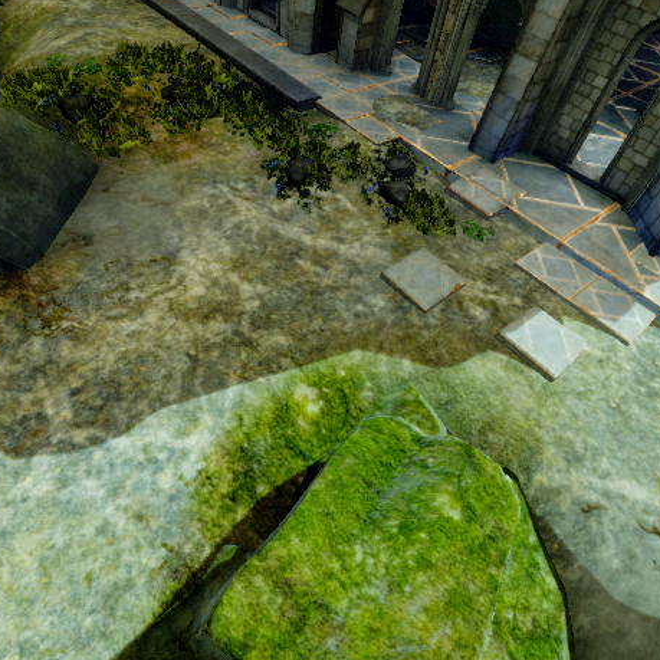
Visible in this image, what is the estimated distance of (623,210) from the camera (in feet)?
30.9

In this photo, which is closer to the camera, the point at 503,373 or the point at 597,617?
the point at 597,617

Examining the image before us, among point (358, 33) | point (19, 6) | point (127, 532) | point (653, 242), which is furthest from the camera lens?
point (19, 6)

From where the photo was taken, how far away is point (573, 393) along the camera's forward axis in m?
6.58

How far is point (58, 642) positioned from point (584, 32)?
39.1ft

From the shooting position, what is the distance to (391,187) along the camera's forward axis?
8.94 metres

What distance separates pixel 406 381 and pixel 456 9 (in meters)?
8.69

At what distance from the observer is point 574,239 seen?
8576mm

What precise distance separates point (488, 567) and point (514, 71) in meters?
8.94

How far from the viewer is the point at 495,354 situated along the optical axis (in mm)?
6871

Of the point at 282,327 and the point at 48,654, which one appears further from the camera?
the point at 282,327

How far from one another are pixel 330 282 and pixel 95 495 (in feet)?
14.8

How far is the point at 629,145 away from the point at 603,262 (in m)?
2.70

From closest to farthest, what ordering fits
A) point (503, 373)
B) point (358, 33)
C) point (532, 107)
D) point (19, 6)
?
point (503, 373)
point (532, 107)
point (358, 33)
point (19, 6)

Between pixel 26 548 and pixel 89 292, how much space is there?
11.8 ft

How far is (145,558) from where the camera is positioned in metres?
4.79

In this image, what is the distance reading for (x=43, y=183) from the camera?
24.4 feet

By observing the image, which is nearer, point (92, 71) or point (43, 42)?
point (92, 71)

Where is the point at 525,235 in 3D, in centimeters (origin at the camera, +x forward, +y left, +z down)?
(884, -373, -181)

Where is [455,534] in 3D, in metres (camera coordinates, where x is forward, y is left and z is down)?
(4.01, -1.08, 1.77)

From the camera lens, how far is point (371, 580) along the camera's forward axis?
152 inches

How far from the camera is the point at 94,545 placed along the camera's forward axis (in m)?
4.76

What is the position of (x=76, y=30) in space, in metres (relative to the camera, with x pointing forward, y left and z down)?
(11.42, 6.36, -7.51)
